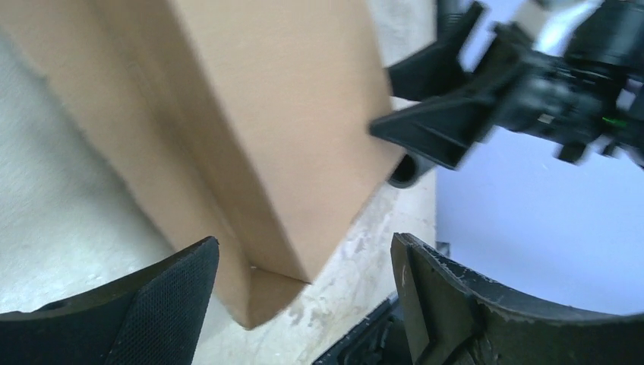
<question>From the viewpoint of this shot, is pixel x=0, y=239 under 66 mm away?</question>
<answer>no</answer>
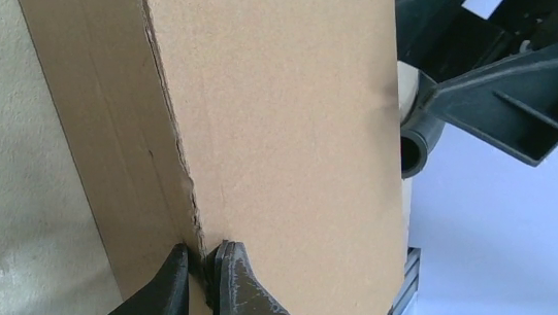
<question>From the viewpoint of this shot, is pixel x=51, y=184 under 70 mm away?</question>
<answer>no</answer>
